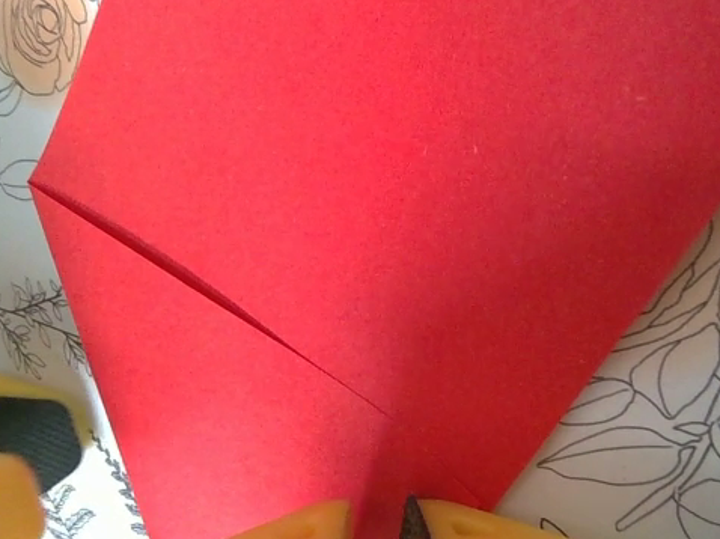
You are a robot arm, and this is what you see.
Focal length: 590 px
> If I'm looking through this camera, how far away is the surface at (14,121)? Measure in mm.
Approx. 124 mm.
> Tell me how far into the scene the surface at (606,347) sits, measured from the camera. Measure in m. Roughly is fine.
Approx. 0.07 m.
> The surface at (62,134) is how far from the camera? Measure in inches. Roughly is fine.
Approx. 4 in.
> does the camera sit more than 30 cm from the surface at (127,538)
No.
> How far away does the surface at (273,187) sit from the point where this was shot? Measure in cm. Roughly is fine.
Approx. 9 cm.
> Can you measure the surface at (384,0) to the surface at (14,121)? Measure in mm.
Approx. 88 mm.
